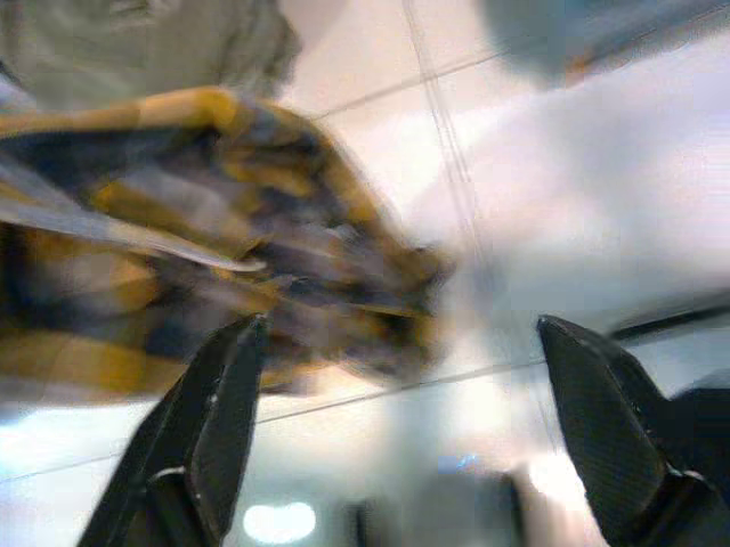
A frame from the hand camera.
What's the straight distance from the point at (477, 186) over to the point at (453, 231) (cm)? The Euclidean distance from the point at (477, 186) to the point at (453, 231) measures 9.1 centimetres.
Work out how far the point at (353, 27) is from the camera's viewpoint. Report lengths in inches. The point at (353, 27) lies at roughly 35.6 inches from the camera.
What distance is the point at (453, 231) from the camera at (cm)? The distance from the camera to the point at (453, 231) is 78.3 centimetres.
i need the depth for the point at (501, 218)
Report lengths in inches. The distance between the lens and the point at (501, 218) is 30.6 inches.
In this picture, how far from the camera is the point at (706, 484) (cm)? The point at (706, 484) is at a depth of 6.4 centimetres.
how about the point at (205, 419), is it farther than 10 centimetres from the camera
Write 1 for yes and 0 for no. 0
